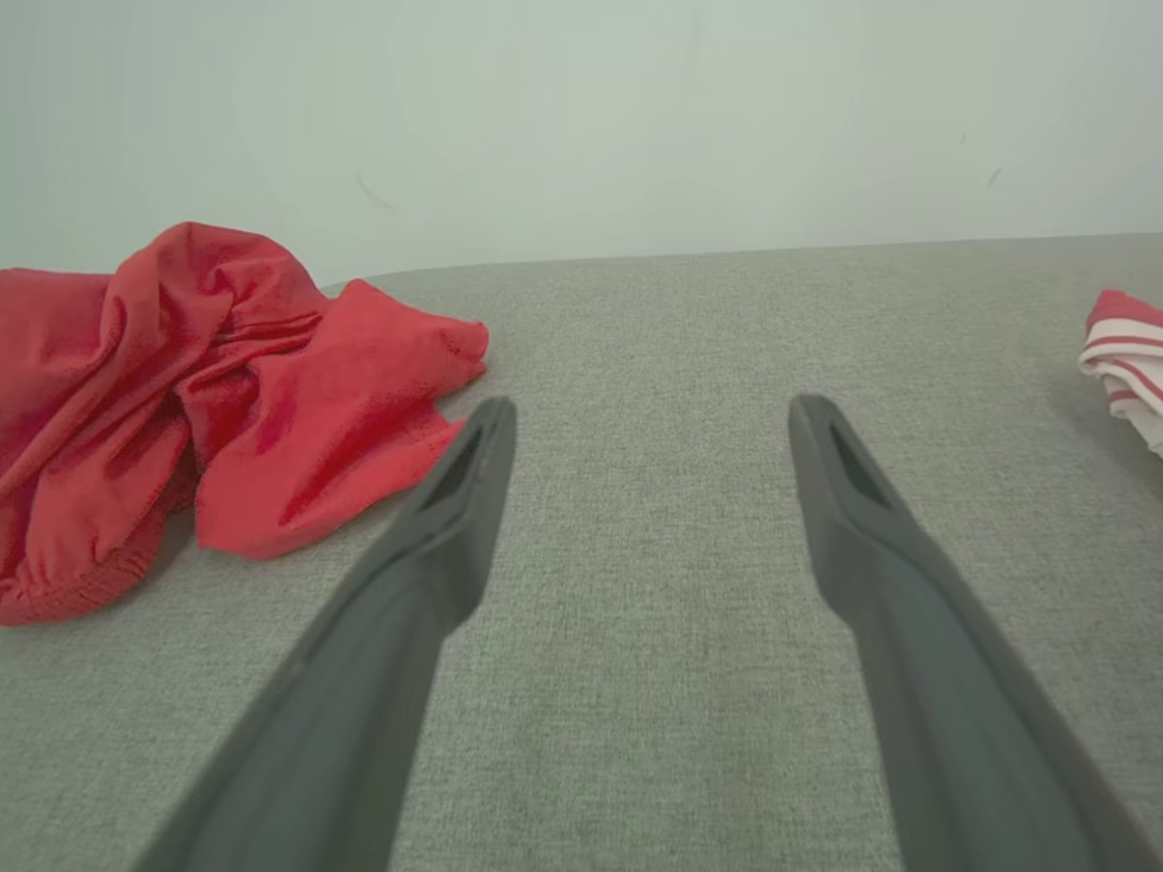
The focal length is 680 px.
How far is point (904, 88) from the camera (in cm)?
58.3
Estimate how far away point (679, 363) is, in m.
0.341
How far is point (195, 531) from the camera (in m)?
0.279
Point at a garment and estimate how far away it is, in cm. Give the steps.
Pixel: (161, 387)
Opposite edges: (147, 246), (223, 549)
Span in pixels = sqrt((223 - 147)**2 + (549 - 246)**2) = 312 px
Real span ~ 11.9 cm
Depth = focal length * real span / span in pixels = 680 * 11.9 / 312 = 25.9 cm
